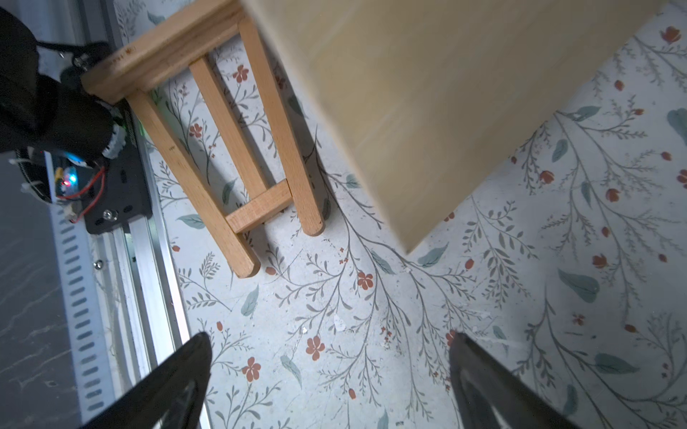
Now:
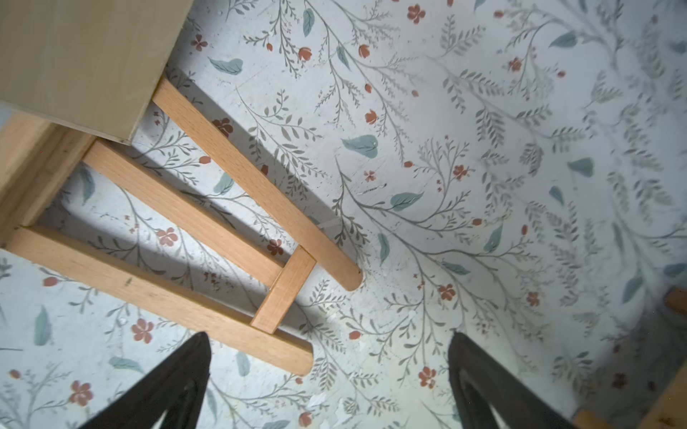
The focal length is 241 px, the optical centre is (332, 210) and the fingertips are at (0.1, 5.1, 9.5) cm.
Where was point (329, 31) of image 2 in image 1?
[579, 165]
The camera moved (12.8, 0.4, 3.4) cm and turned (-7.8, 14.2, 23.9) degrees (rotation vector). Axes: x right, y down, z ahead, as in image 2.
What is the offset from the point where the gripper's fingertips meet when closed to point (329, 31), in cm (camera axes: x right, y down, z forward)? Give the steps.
Match in image 1: (579, 165)
Lens distortion: small
Without the rotation = (579, 165) rotated by (7.8, -14.2, -23.9) degrees = (452, 67)
Disparity in x = 452 - 329 = 123 px
Pixels from centre = 452 - 332 = 120 px
Depth = (focal length * move right - pixels from centre * move ahead) / disparity = (241 * 12.8 - 120 * 3.4) / 123 = (3084.8 - 408) / 123 = 2676.8 / 123 = 21.8 cm
Right of the camera ~ -0.3 cm
Down from the camera ~ -15.2 cm
Offset = (right, down, depth) - fingertips = (-0.3, -15.2, 21.8) - (0.1, 5.1, 9.5) = (-0.4, -20.3, 12.3) cm
Between the fingers? no
